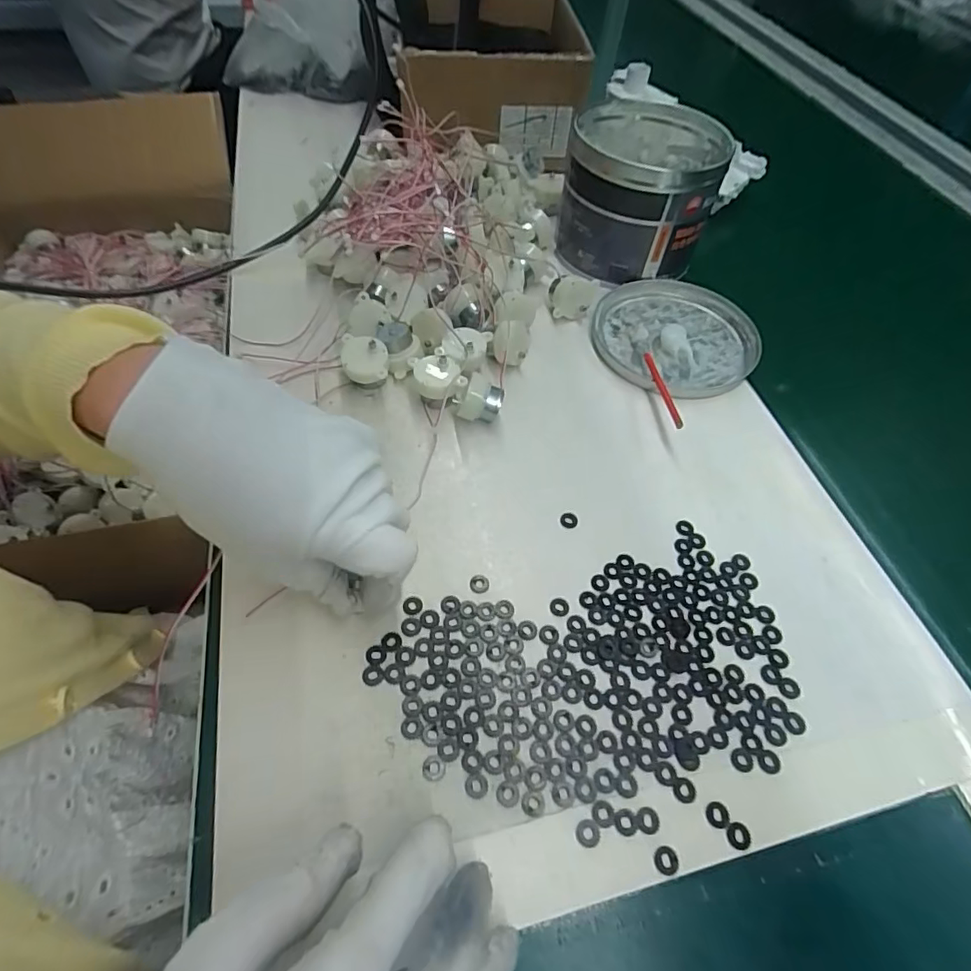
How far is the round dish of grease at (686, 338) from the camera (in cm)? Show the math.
Opposite edges: (592, 313), (760, 361)
True size ≈ 14.3 cm
Size in pixels = sqrt((760 - 592)^2 + (361 - 313)^2) = 175 px
Focal length ≈ 530 px
Depth = focal length * true size / size in pixels = 530 * 14.3 / 175 = 43.3 cm
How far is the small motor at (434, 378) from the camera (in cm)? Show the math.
Opposite edges: (412, 378), (460, 378)
True size ≈ 3.4 cm
Size in pixels = 460 - 412 = 48 px
Depth = focal length * true size / size in pixels = 530 * 3.4 / 48 = 37.5 cm
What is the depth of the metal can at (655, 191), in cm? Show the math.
Opposite edges: (618, 99), (618, 284)
True size ≈ 16.4 cm
Size in pixels = 284 - 99 = 185 px
Depth = focal length * true size / size in pixels = 530 * 16.4 / 185 = 47.0 cm
